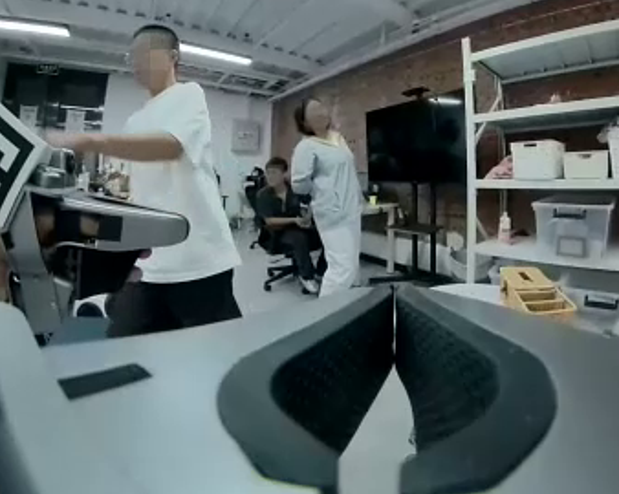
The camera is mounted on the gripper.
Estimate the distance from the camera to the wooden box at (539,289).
0.60 metres.
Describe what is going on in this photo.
A person in a white T-shirt stands on the left near some grey and black equipment, while another person in light clothing stands further back beside someone in dark clothes who is seated. A large dark screen on a stand and white shelves holding bins are on the right. Two dark gripper jaws fill the front of the view.
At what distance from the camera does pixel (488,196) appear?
1.98 metres.
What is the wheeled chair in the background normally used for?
Sitting on
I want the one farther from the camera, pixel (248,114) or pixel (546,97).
Pixel (248,114).
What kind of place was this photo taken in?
It was taken indoors, in a workshop or office-like room with a brick wall and bright ceiling lights.
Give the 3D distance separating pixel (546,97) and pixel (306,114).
1.82 metres.
